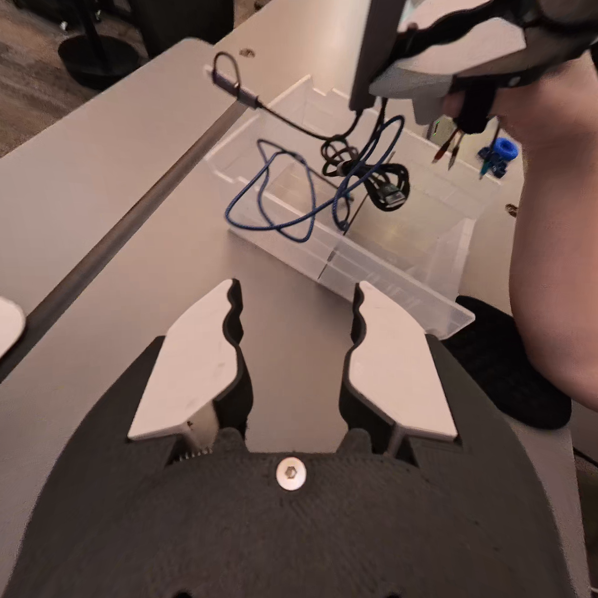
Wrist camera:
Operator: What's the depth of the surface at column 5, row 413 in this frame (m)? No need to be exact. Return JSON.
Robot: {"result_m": 0.20}
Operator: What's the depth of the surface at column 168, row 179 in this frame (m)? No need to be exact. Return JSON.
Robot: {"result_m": 0.33}
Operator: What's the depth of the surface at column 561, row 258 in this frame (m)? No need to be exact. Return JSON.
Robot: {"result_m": 0.25}
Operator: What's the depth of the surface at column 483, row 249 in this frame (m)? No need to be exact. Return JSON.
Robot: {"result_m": 0.41}
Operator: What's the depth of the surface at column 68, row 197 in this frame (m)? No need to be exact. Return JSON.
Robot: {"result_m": 0.29}
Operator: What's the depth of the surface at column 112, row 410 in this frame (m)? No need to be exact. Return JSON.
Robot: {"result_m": 0.07}
